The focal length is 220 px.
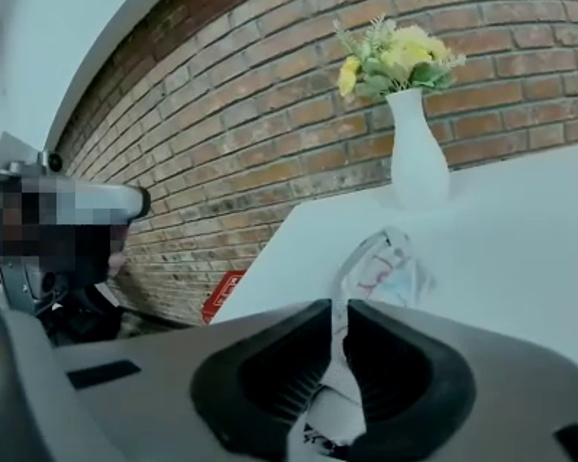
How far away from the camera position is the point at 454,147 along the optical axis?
36.6cm

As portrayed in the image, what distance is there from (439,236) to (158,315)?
1.82m

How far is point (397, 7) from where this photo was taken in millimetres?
259

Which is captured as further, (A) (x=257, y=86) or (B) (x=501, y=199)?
(A) (x=257, y=86)

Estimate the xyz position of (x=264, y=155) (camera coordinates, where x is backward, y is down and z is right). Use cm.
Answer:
(-55.5, -19.3, -6.9)

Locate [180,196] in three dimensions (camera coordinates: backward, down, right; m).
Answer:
(-0.763, -0.111, -0.387)

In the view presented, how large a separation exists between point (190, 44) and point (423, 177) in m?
0.67

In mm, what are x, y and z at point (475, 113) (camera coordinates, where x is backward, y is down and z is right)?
(-309, -236, 386)

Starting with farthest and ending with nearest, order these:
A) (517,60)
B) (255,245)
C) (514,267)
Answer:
1. (255,245)
2. (517,60)
3. (514,267)

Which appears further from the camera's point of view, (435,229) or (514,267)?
(435,229)

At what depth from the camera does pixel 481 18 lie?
195 millimetres

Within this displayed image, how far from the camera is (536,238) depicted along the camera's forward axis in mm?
167

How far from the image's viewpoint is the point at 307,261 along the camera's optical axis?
1.167 feet

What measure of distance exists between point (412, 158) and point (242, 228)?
0.56m

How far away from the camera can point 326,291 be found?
283 millimetres

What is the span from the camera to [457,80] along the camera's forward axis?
0.955ft

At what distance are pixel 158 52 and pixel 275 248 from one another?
0.67m

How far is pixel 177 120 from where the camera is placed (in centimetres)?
60.4

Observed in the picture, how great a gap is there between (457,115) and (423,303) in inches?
15.77

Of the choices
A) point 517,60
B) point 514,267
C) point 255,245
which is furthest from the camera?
point 255,245

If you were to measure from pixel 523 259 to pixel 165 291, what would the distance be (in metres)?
1.47

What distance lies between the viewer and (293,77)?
16.61 inches

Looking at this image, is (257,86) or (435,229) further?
(257,86)
